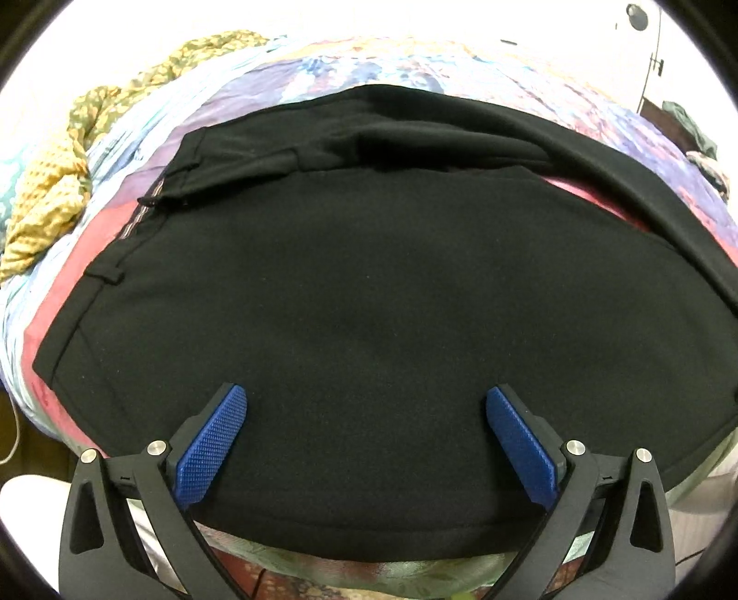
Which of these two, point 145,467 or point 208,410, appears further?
point 208,410

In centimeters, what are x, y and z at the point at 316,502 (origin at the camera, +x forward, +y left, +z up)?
(7.9, 1.6, -6.8)

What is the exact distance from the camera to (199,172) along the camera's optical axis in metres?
0.20

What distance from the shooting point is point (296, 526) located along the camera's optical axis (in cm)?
7.4

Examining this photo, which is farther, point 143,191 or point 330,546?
point 143,191

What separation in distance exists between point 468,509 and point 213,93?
2.324 feet

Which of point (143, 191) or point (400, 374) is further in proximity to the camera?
point (143, 191)

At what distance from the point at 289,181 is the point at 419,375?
5.73 inches

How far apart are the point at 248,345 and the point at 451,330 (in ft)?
0.28

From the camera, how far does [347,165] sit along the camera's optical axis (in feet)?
0.58

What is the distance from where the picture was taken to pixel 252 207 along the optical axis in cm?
16.0

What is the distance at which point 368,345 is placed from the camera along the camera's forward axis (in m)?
0.11

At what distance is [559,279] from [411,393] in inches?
3.49

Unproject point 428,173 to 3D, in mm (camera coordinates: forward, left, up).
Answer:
(163, -40, 84)

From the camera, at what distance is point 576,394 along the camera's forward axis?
3.48 inches

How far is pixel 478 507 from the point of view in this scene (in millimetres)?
73

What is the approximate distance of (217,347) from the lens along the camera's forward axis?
0.380 feet
